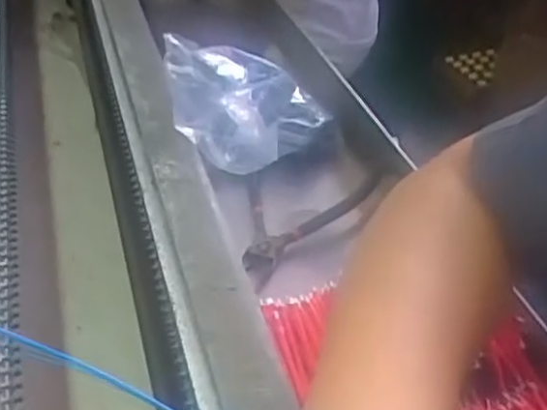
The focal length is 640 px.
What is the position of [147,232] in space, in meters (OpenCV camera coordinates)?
(-0.087, 0.019, 0.434)

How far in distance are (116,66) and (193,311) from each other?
32.1 cm

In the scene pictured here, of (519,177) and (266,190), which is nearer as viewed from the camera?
(519,177)

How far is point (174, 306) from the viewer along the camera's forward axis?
378 millimetres

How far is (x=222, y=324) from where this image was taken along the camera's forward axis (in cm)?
36.5

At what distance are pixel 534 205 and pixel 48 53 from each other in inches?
27.68

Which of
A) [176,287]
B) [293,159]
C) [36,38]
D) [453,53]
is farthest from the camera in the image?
[453,53]

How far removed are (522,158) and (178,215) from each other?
225 mm

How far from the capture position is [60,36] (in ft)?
2.777

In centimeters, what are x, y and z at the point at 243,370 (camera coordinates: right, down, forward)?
(-1.6, 8.9, 34.1)

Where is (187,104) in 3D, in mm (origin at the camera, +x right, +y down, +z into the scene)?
(-71, -82, 517)

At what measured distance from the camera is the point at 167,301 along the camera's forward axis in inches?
15.17

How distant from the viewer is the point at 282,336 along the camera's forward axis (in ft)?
1.255

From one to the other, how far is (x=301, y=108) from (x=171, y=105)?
0.123 metres

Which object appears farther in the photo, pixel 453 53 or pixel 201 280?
pixel 453 53

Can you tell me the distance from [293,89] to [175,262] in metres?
0.269

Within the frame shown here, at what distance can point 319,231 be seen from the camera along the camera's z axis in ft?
1.652

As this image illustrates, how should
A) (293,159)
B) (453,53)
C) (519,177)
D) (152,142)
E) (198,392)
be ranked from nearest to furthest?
(519,177)
(198,392)
(152,142)
(293,159)
(453,53)

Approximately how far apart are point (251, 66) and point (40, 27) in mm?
418

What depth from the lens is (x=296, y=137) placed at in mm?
551

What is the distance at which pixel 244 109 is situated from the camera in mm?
543

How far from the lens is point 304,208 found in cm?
52.4
